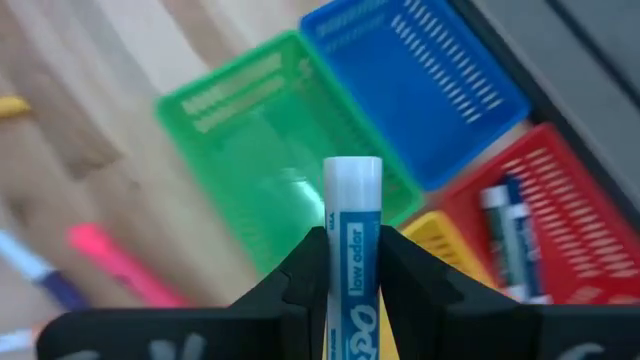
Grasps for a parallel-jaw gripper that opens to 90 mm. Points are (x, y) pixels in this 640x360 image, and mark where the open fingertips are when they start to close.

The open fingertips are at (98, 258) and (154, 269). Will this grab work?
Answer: No

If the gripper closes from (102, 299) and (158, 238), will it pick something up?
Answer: Yes

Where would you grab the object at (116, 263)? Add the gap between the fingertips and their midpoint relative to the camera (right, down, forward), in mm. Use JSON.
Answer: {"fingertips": [[112, 290], [150, 246]], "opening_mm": 37, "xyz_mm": [-134, 62, 229]}

